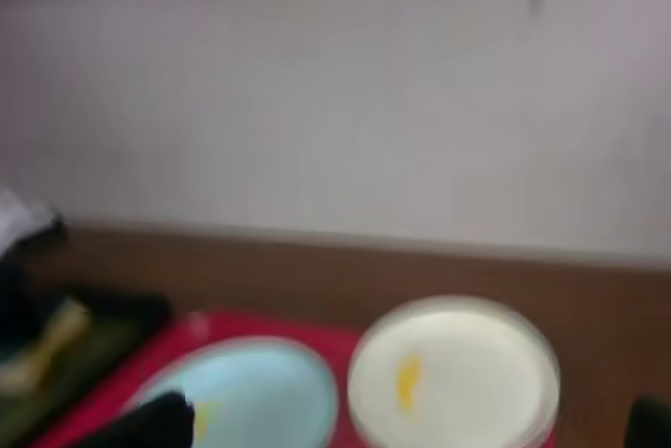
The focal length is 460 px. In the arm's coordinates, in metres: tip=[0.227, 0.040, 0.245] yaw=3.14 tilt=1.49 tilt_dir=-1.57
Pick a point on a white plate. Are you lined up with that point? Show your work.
White plate: pixel (455, 371)
Spot straight below the gripper: below the picture
Error right in the picture ~ 0.036 m
Error up in the picture ~ 0.260 m
Picture right, in the arm's axes = (cos(yaw), sin(yaw)) = (cos(3.14), sin(3.14)) = (-1.000, 0.002)
Picture up, in the arm's axes = (-sin(yaw), cos(yaw)) = (-0.002, -1.000)
Move = error right * picture right + error up * picture up = 0.036 * (-1.000, 0.002) + 0.260 * (-0.002, -1.000) = (-0.037, -0.260) m
Target = tip + move = (0.227, 0.040) + (-0.037, -0.260) = (0.190, -0.220) m
Length of the move = sqrt((-0.037)**2 + (-0.260)**2) = 0.263 m
Lined up (within 0.02 m)? 0.263 >= 0.02, so no
